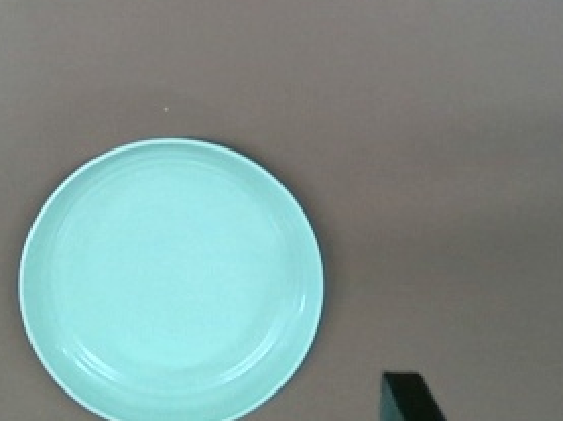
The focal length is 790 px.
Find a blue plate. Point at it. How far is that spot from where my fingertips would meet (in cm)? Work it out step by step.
Where the fingertips would meet: at (156, 389), depth: about 16.4 cm
Blue plate: at (173, 277), depth: about 53.4 cm
Ahead = object depth - fingertip depth = 53.4 - 16.4 = 37.0 cm
Right of the fingertips: about -1.3 cm
Down from the fingertips: about 5.9 cm
Straight-line distance = sqrt(ahead^2 + right^2 + down^2) = sqrt(37.0^2 + (-1.3)^2 + 5.9^2) = 37.5 cm
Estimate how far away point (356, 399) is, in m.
0.547
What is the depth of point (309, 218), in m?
0.534
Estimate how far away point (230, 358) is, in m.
0.539
